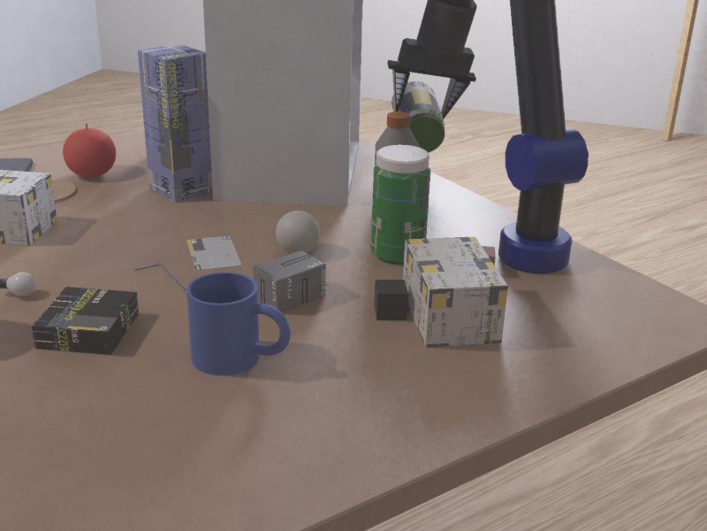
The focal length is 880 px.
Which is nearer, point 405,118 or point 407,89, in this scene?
point 405,118

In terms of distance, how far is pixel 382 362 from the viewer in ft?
2.787

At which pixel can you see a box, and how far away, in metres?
(454, 291), 0.851 metres

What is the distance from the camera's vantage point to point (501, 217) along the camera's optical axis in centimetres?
117.8

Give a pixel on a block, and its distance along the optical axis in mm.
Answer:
[391,299], 912 mm

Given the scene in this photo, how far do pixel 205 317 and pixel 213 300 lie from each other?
0.059 metres

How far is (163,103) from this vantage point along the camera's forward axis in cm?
114.3

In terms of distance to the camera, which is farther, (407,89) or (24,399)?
(407,89)

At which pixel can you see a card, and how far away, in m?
(213, 253), 1.054 m

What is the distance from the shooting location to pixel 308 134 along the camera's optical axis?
45.56 inches

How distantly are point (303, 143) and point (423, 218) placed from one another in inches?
9.03

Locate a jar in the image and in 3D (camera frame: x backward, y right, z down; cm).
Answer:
[399, 200], at (-100.0, 5.2, -7.4)

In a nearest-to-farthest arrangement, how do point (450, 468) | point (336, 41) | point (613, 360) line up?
point (450, 468) < point (613, 360) < point (336, 41)

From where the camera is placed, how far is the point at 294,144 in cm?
116.4

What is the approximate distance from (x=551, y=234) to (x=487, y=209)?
0.612 feet

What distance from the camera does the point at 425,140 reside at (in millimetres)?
1255

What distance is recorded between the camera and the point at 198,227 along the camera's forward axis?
112.2 cm

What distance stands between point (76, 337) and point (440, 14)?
2.089 feet

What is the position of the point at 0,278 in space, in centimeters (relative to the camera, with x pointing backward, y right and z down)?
(-94.7, -38.1, 1.4)

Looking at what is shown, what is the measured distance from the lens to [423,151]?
1014 mm

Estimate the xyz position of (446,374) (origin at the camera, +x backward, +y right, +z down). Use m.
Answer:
(-0.833, 0.089, 0.104)
